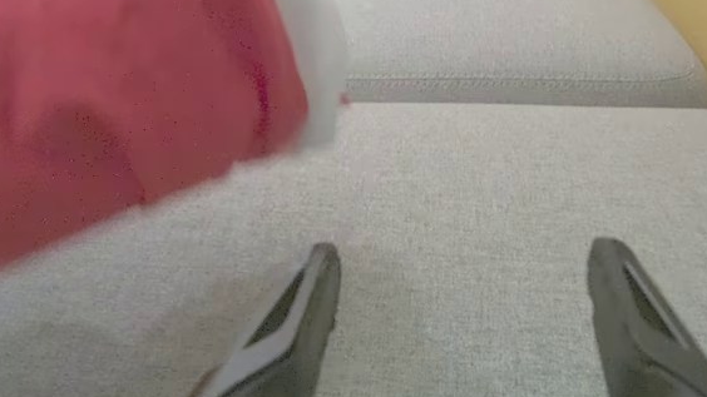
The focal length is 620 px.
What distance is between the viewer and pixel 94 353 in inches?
9.28

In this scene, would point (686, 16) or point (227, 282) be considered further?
point (686, 16)

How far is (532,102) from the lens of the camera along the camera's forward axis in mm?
571

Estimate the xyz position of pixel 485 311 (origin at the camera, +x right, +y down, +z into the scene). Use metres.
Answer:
(0.051, 0.044, 0.235)

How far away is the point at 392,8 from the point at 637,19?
0.876 feet

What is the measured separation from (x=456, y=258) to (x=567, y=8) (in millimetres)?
490

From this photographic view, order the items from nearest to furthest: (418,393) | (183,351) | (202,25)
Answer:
(202,25), (418,393), (183,351)

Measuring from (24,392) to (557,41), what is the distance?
530 millimetres

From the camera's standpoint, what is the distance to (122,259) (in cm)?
27.9

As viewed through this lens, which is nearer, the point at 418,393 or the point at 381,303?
the point at 418,393

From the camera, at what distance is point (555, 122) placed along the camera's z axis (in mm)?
392

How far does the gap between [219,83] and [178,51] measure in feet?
0.043

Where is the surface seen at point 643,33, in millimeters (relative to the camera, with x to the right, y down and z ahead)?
(301, -174, 608)

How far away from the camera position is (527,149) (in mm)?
349

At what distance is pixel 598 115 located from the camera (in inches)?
15.68

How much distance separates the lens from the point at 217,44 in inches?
6.86

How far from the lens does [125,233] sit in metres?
0.295

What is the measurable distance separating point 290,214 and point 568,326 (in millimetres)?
140

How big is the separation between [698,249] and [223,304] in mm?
205

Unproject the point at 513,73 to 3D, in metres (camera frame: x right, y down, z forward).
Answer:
(0.150, -0.119, 0.569)

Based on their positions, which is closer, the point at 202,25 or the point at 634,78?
the point at 202,25

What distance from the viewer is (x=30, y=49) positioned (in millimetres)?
158

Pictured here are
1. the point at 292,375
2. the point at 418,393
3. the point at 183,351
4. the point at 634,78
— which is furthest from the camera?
the point at 634,78
